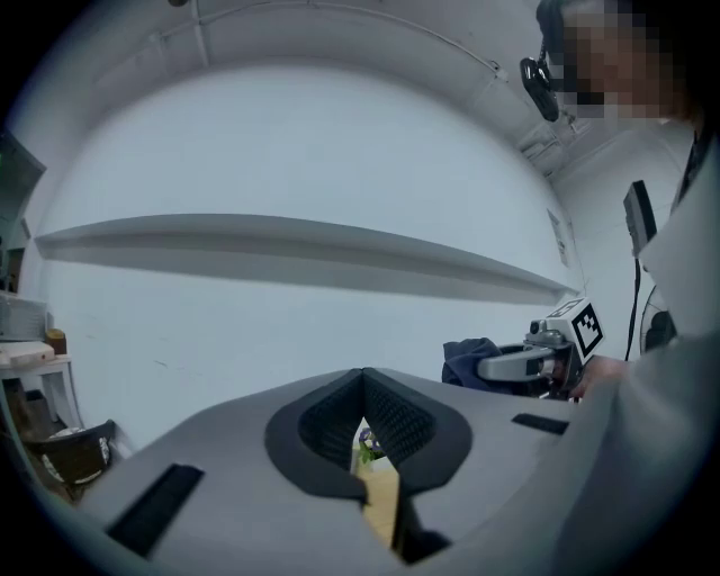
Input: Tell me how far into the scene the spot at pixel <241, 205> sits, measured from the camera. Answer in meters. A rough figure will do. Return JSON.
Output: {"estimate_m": 0.40}
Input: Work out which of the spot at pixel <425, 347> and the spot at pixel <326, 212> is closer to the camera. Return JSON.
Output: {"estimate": "spot at pixel <326, 212>"}
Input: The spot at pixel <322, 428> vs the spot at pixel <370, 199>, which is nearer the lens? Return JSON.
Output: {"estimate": "spot at pixel <322, 428>"}
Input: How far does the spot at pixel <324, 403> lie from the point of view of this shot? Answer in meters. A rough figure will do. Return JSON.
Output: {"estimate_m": 0.07}
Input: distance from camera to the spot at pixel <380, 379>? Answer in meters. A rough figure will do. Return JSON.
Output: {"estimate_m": 0.09}
